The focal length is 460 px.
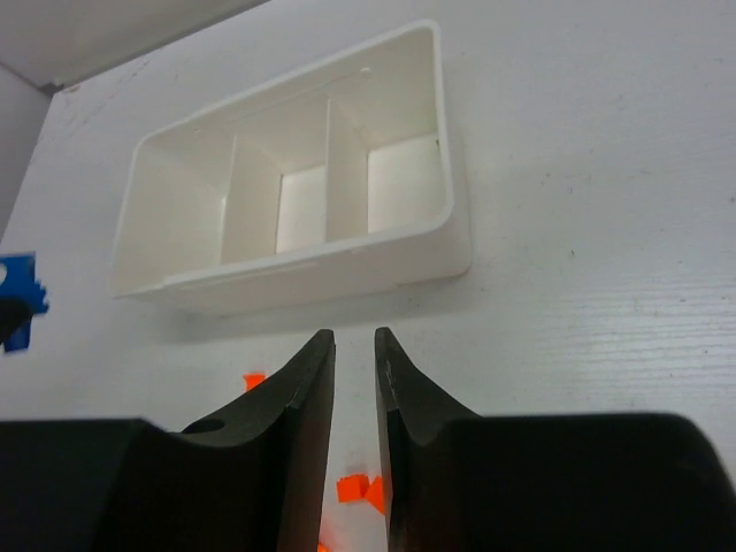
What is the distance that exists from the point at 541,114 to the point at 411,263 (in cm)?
15.3

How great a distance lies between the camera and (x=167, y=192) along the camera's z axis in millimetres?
389

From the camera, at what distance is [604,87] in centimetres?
30.8

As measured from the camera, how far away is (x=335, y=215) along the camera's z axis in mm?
302

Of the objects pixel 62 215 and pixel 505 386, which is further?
pixel 62 215

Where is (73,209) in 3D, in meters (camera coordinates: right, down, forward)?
(-0.377, -0.088, 0.570)

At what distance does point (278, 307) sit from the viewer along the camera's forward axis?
0.37m

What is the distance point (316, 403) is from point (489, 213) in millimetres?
252

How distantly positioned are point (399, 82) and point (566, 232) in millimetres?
149

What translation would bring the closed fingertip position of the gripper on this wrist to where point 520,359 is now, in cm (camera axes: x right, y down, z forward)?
(9.7, 3.0, 12.8)

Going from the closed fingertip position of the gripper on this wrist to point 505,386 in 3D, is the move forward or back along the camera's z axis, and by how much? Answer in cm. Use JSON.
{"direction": "forward", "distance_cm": 12.6}

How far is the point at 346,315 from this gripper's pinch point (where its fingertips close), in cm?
19.3

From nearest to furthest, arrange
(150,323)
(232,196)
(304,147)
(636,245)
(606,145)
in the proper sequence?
1. (636,245)
2. (606,145)
3. (232,196)
4. (304,147)
5. (150,323)

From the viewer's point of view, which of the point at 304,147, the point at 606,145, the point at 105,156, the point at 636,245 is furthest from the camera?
the point at 105,156

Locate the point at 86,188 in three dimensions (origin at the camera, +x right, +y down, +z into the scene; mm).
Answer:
(-361, -116, 573)

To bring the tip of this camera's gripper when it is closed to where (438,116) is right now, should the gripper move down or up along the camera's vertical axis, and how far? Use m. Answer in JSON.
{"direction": "up", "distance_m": 0.106}

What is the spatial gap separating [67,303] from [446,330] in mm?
448

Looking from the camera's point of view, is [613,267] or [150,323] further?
[150,323]

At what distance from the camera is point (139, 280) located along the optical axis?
0.35m

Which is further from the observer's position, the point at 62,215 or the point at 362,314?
the point at 62,215

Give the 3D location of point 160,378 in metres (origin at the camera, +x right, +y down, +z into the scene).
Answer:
(-0.190, 0.090, 0.408)

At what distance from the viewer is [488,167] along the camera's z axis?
1.075 feet

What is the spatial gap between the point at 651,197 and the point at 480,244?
106 mm

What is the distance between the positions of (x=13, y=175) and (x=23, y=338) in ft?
2.10

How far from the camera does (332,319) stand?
1.134ft

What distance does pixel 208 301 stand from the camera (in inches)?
13.50

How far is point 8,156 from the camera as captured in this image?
0.71 meters
